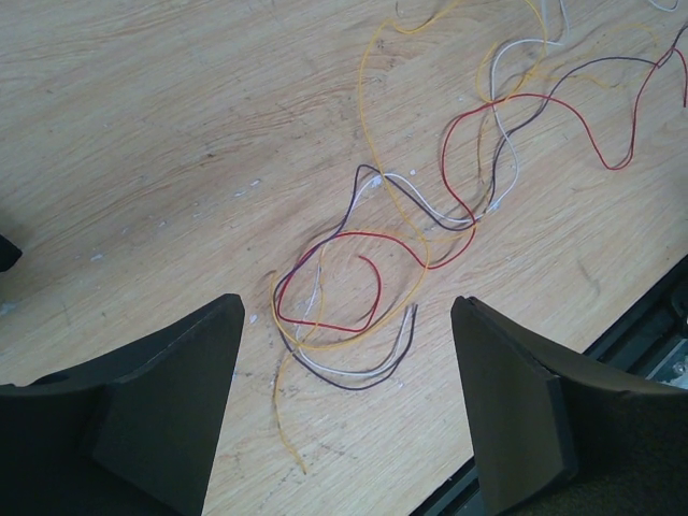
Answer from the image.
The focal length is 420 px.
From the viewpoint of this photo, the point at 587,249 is 418 mm away.
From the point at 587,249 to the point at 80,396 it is 456 mm.
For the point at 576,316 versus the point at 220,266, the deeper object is the point at 576,316.
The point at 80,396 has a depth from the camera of 61 mm.
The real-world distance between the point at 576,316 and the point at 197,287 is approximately 352 mm.
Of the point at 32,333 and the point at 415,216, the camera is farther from the point at 415,216.
